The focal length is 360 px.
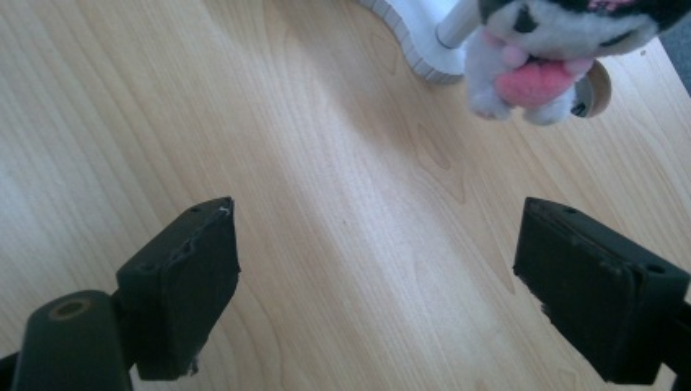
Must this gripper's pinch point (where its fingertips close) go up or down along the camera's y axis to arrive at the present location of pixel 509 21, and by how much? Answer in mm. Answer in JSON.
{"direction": "up", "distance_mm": 69}

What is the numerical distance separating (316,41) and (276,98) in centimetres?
4.7

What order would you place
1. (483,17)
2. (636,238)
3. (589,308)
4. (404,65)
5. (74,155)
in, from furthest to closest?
1. (636,238)
2. (404,65)
3. (74,155)
4. (483,17)
5. (589,308)

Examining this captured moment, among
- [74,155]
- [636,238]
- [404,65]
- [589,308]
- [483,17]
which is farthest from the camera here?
[636,238]

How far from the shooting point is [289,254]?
0.713ft

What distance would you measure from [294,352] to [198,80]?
17.6cm

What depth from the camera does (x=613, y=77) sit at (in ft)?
0.888

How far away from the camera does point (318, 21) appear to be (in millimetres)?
231

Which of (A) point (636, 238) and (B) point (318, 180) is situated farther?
(A) point (636, 238)

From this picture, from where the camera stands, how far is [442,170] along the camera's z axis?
239mm

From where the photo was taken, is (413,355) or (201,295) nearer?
(201,295)

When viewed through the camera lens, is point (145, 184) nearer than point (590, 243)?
No

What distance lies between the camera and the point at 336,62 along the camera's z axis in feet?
0.759

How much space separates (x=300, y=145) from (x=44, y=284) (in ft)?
0.532

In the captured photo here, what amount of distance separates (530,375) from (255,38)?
0.947 ft

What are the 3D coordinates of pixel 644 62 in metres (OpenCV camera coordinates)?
(0.236, -0.104, 0.277)

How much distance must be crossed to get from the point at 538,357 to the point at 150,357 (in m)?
0.257

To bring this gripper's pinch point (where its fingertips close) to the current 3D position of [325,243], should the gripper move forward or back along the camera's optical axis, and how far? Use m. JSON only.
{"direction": "forward", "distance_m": 0.109}

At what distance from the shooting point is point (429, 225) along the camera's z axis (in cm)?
23.4

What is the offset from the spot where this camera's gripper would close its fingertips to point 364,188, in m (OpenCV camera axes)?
(0.004, -0.011, 0.116)

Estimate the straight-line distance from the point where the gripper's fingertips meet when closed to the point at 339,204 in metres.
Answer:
0.113

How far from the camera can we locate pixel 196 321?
0.074m

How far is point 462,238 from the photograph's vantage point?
0.780 ft

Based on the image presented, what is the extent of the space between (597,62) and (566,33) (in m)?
0.196

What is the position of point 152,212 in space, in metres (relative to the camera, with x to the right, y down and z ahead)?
(-0.112, 0.010, 0.206)

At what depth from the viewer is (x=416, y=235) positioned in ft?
0.762

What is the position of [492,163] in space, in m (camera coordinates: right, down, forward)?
(0.103, -0.022, 0.246)
